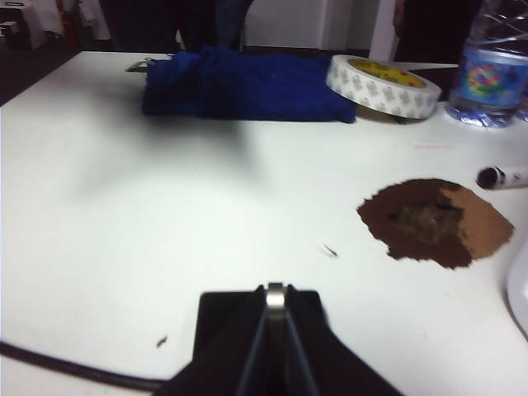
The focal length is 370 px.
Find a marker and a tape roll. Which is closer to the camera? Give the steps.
Marker: pixel (502, 176), depth: about 26.3 cm
Tape roll: pixel (384, 86), depth: about 33.6 cm
Comparison: 26.3 < 33.6
Answer: marker
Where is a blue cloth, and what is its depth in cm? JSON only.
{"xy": [247, 82], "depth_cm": 37.5}
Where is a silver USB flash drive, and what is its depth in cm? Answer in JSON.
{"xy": [275, 290], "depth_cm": 9.4}
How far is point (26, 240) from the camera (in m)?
0.201
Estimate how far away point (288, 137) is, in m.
0.319
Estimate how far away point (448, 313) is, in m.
0.179
